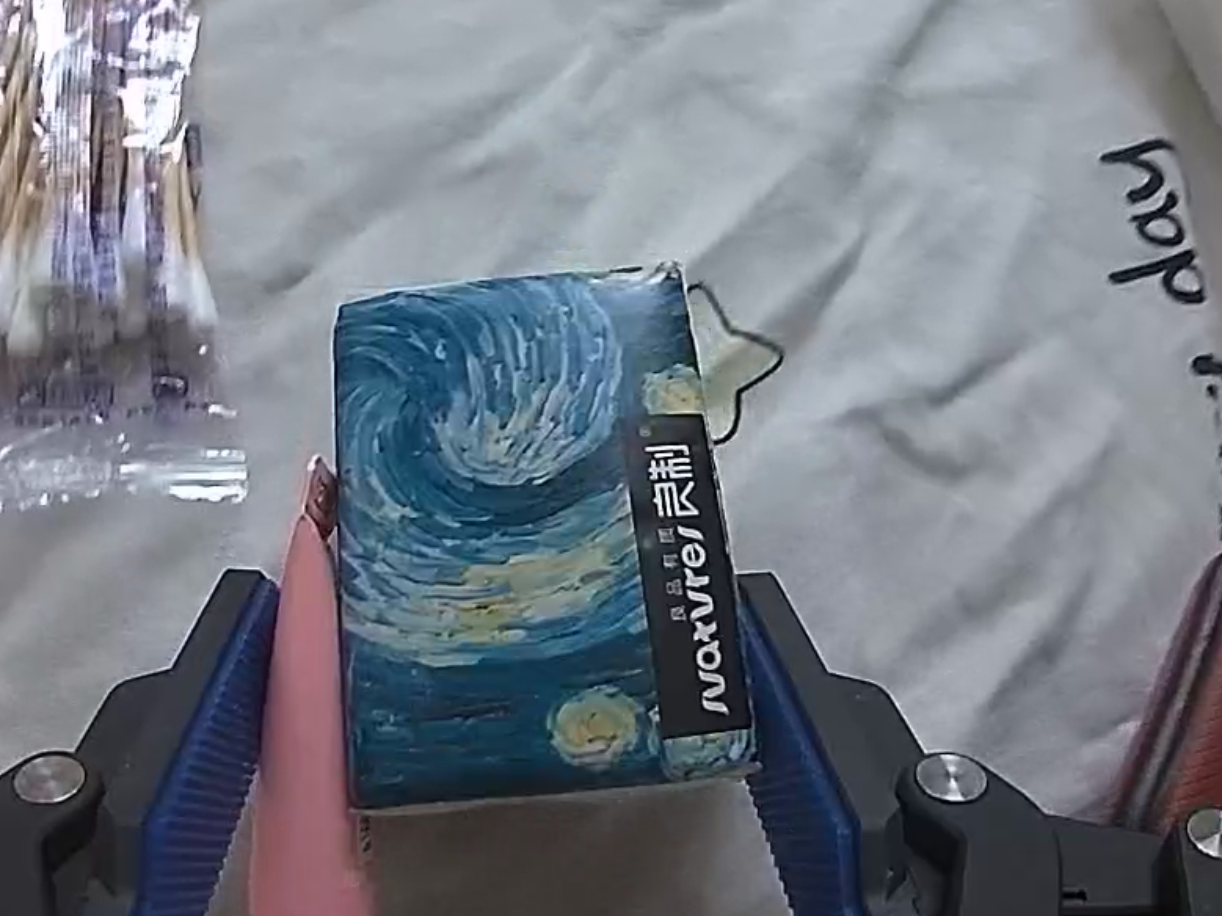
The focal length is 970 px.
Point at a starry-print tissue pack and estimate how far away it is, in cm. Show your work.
Pixel: (530, 530)
Edges: (338, 555), (722, 517)
Apparent size = √((722 − 338)² + (555 − 517)²) = 386 px
Actual size ≈ 4.4 cm
Distance from the camera = focal length × actual size / apparent size = 970 × 4.4 / 386 = 11.1 cm
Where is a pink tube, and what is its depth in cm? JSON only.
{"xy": [312, 897], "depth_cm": 9.5}
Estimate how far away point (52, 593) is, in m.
0.13
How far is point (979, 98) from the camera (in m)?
0.19
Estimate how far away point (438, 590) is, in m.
0.10
